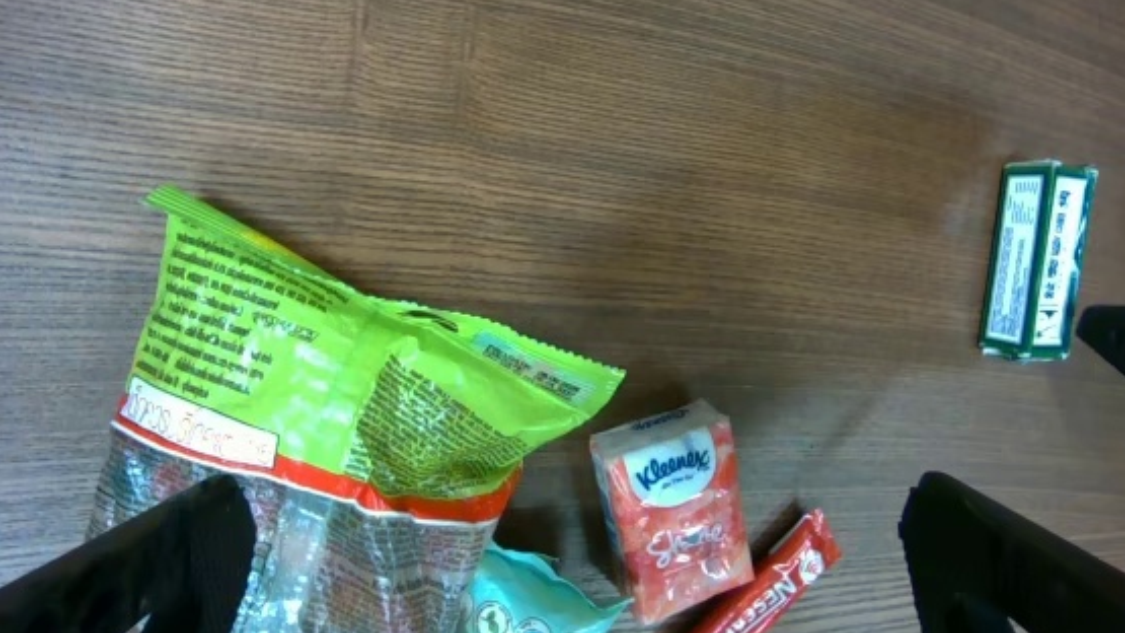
<question>Can I get the width of the red packet at pixel (x=663, y=457) (centimeters)?</question>
<answer>5.1cm</answer>
<question>The length of the red packet at pixel (x=663, y=457) is what (centimeters)?</question>
<answer>7.4cm</answer>
<question>Range to the teal packet at pixel (x=528, y=607) (centimeters)?</question>
<answer>23.2cm</answer>
